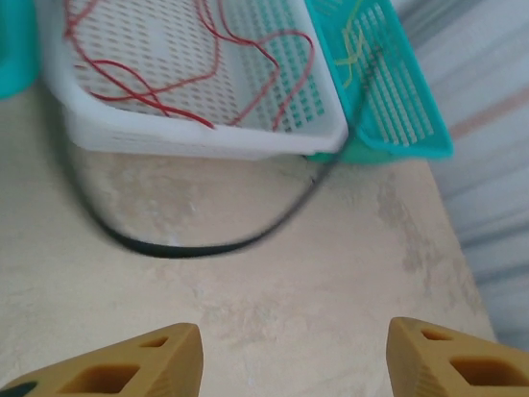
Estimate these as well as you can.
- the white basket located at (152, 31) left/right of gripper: left
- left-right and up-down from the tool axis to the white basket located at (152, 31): left 5.7 in, then up 2.3 in
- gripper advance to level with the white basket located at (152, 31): 13.9 in
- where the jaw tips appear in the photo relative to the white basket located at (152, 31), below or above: below
